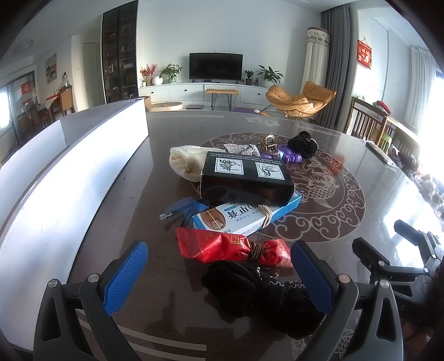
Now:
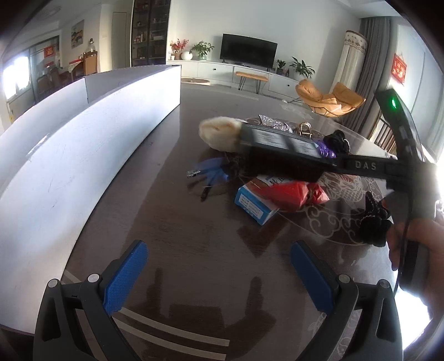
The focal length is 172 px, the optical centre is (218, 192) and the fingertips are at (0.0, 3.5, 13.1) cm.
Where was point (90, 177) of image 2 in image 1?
[74, 216]
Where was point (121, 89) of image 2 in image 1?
[94, 131]
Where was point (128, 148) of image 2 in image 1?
[104, 186]
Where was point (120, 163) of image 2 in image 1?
[99, 200]
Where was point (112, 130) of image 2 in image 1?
[88, 172]
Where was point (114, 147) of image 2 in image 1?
[91, 188]
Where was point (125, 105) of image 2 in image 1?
[98, 145]
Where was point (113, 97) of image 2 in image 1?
[87, 139]
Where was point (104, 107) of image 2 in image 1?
[80, 150]
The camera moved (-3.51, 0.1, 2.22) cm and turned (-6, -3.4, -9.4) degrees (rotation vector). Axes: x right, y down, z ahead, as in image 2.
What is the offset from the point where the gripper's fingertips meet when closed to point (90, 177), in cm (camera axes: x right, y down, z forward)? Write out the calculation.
Match in image 1: (74, 216)
Lens distortion: too large to triangulate
Estimated depth ≈ 14.7 cm
Right of the camera ≈ -13.8 cm
Down from the camera ≈ -1.7 cm
From the fingertips = (right, down, depth) - fingertips = (-13.8, -1.7, 14.7) - (0.0, 3.5, 13.1) = (-13.8, -5.2, 1.6) cm
Between the fingers? no
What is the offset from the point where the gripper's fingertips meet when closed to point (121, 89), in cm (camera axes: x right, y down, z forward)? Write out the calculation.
Match in image 1: (94, 131)
Lens distortion: too large to triangulate
Estimated depth ≈ 15.2 cm
Right of the camera ≈ -11.4 cm
Down from the camera ≈ -12.2 cm
From the fingertips = (right, down, depth) - fingertips = (-11.4, -12.2, 15.2) - (0.0, 3.5, 13.1) = (-11.4, -15.7, 2.1) cm
Between the fingers? no
